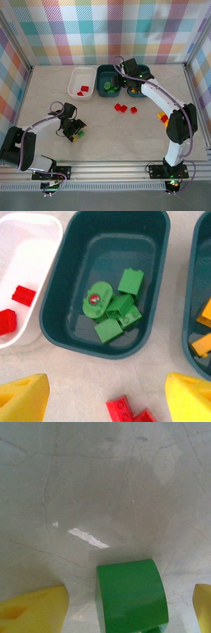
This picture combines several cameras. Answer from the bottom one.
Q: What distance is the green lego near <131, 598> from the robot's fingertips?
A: Looks like 0.5in.
